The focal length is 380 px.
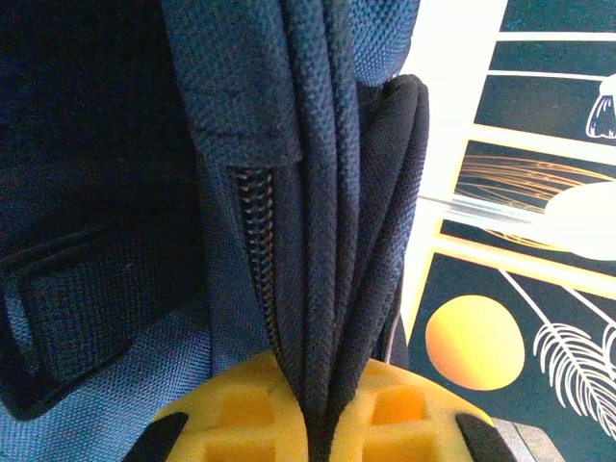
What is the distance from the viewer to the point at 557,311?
0.713 metres

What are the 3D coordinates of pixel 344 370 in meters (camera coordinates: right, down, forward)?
(0.007, 0.026, 0.072)

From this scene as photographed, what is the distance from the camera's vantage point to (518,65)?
17.09 inches

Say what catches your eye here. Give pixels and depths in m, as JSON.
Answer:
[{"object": "dark zipper", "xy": [252, 241], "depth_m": 0.068}]

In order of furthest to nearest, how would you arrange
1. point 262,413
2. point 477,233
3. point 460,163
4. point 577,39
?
point 477,233
point 460,163
point 577,39
point 262,413

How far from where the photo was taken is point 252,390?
7.1cm

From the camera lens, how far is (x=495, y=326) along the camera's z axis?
0.729 meters

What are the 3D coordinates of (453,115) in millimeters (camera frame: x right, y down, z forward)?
(213, -170, 546)

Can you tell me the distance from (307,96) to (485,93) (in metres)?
0.517

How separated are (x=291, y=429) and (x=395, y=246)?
0.040 meters

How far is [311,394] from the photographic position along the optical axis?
0.230ft

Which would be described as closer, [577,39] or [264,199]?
[264,199]

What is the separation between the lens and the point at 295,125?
62 millimetres

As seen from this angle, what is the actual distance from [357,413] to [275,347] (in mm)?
19

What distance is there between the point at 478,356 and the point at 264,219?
30.39 inches

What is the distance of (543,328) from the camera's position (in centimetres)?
71.0

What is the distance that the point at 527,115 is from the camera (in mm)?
504

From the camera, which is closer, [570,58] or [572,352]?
[570,58]
